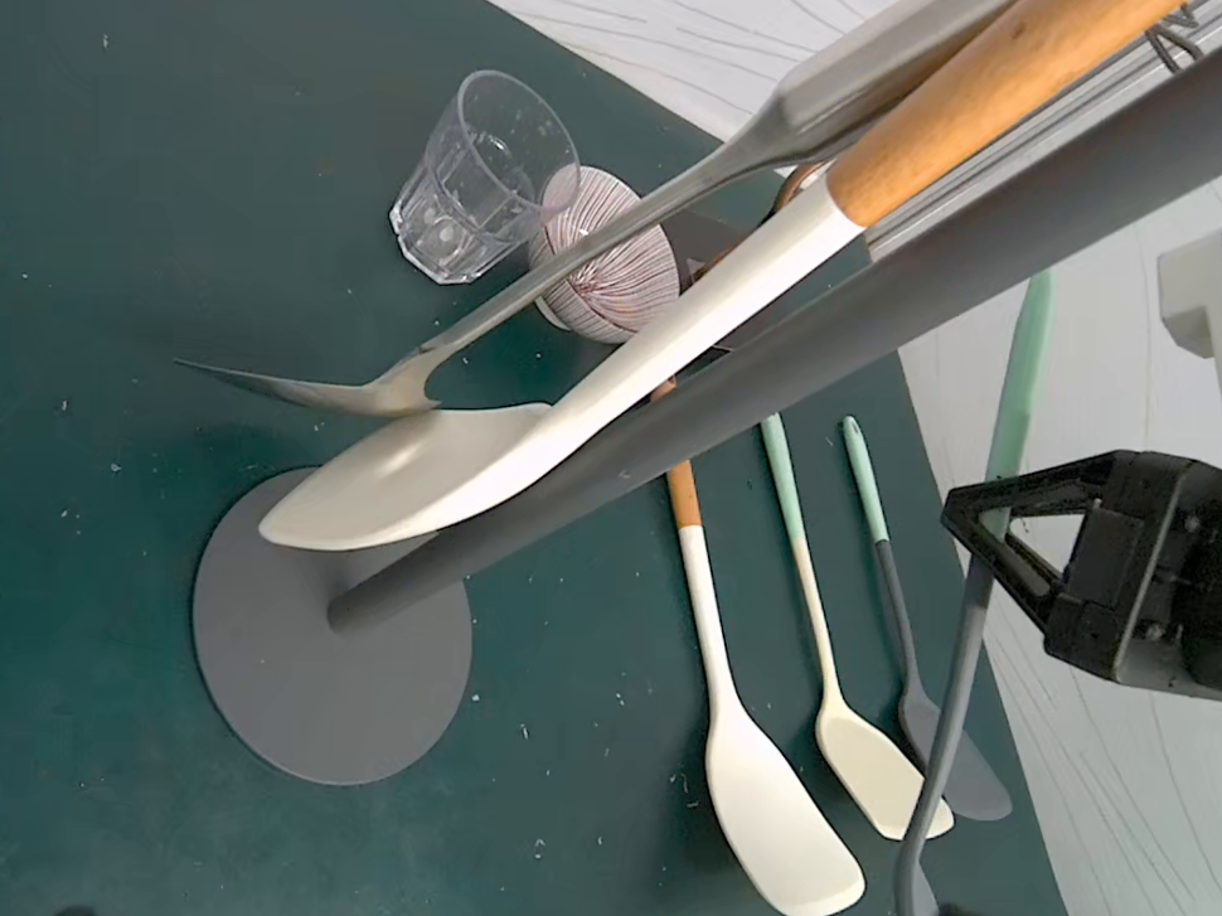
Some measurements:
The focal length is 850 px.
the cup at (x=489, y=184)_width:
7.3 cm
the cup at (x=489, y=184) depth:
44.2 cm
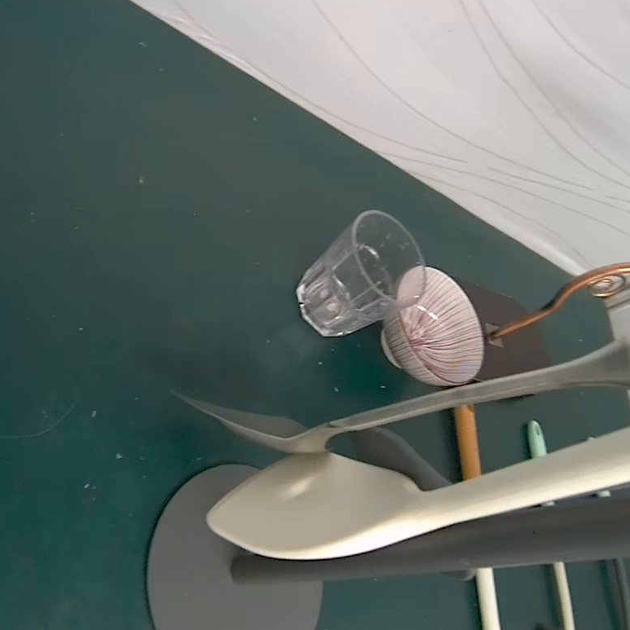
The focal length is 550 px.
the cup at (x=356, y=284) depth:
44.5 cm
